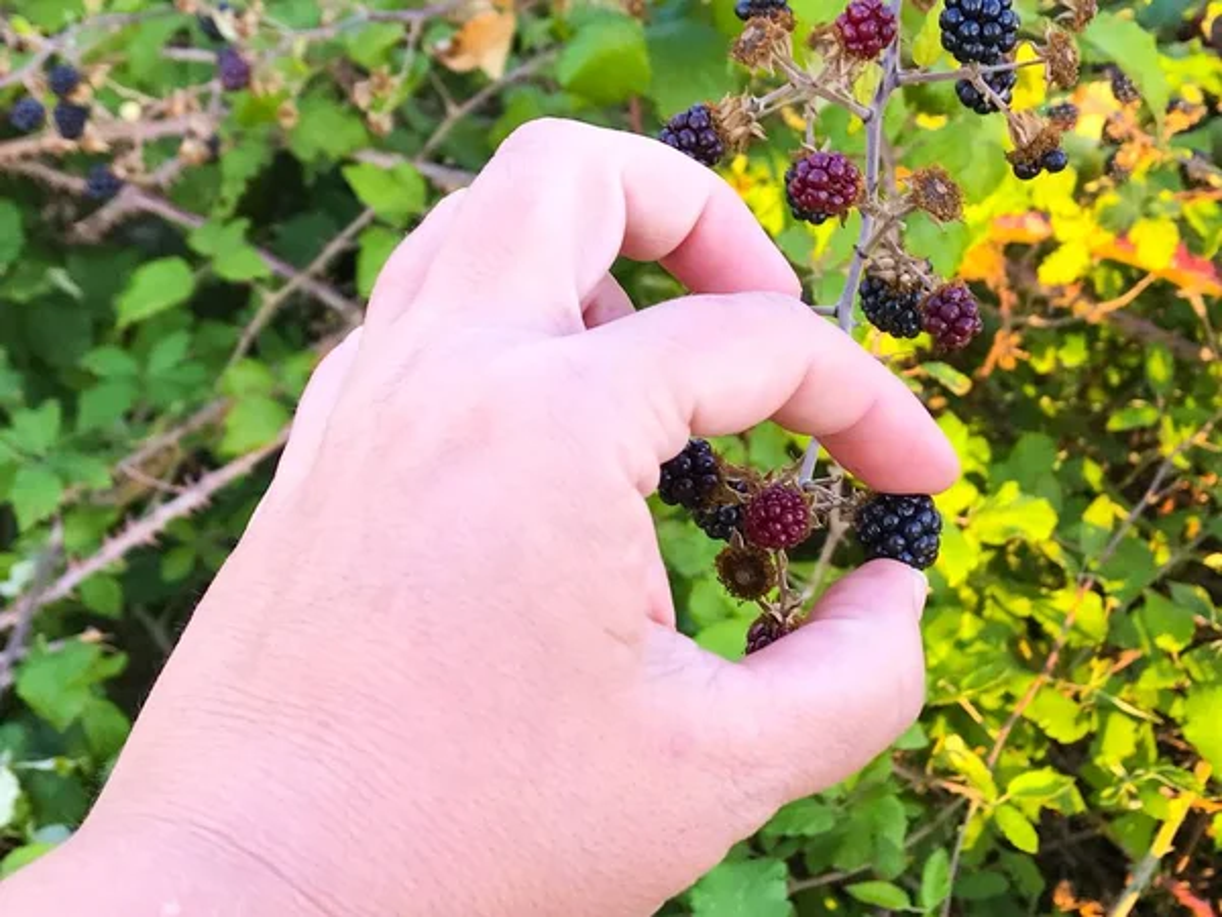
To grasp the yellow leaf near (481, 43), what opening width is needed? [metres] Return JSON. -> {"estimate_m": 0.025}
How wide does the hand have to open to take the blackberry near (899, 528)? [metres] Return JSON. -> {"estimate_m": 0.017}
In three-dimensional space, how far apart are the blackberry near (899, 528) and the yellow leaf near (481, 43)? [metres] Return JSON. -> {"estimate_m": 0.248}
